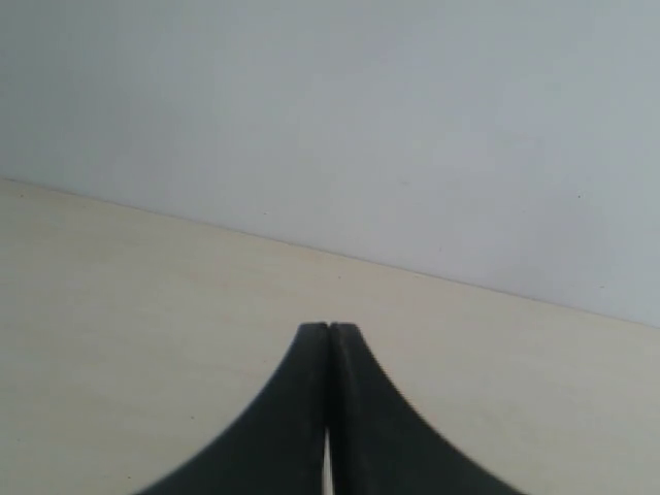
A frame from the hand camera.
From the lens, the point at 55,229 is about 59.2 centimeters away.
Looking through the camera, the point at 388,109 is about 63.2 centimeters away.
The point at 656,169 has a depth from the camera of 67.3 centimeters.
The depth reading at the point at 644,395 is 58.3 centimeters.
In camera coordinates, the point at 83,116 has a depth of 63.3 centimeters.
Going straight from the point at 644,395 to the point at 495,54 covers 42.8 centimeters.
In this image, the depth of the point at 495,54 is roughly 60.5 centimeters.
